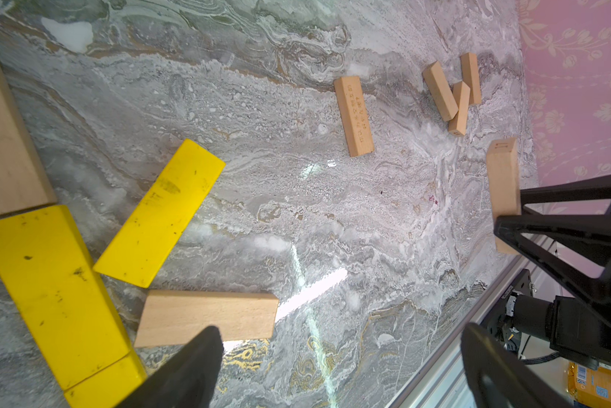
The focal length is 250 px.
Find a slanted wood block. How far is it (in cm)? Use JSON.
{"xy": [503, 164], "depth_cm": 15.9}
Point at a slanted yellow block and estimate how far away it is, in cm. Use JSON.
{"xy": [135, 255], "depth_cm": 15.1}
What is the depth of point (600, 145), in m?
0.547
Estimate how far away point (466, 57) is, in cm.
39.4
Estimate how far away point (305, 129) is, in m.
0.237
